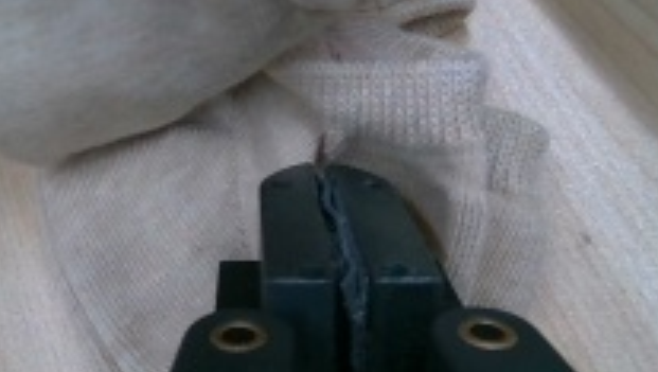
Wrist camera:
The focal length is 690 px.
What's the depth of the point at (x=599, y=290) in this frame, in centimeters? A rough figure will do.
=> 11 centimeters
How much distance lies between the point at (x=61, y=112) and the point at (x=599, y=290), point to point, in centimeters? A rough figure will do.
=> 9 centimeters
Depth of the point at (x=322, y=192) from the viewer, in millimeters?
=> 85 millimeters
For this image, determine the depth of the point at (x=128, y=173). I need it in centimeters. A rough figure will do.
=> 10 centimeters
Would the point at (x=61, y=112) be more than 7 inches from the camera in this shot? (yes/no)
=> no
